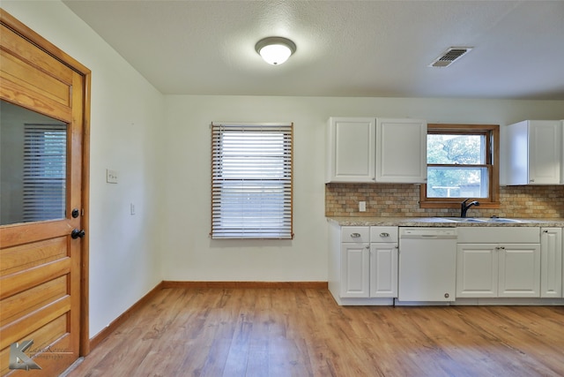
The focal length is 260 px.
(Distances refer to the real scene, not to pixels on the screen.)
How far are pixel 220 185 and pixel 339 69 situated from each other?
185 centimetres

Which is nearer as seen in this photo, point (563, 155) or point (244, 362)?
point (244, 362)

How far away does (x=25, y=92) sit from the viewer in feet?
4.65

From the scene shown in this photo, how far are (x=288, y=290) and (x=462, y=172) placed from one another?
8.67 feet

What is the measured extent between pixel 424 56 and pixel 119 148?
2.79 m

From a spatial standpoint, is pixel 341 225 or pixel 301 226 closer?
pixel 341 225

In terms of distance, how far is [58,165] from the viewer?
1.68 meters

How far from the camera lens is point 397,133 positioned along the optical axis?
2971mm

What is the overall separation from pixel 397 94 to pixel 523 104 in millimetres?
1663

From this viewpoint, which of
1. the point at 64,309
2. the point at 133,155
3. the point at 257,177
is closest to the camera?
the point at 64,309

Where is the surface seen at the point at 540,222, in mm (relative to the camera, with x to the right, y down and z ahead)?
(2664, 354, 2691)

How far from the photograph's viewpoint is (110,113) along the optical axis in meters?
2.17

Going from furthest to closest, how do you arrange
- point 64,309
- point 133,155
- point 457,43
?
1. point 133,155
2. point 457,43
3. point 64,309

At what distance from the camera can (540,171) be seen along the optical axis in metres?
2.97

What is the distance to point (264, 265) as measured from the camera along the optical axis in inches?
127

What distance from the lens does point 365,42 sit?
2.09m

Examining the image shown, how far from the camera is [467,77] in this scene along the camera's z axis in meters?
2.68

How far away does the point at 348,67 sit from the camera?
251 cm

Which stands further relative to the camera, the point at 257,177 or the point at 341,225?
the point at 257,177

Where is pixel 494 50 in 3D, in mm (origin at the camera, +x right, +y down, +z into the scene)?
(1772, -1145, 2176)

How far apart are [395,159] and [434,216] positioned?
3.10ft

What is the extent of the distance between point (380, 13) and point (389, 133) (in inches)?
57.1

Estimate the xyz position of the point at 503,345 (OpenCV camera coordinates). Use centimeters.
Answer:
(172, 122, 203)
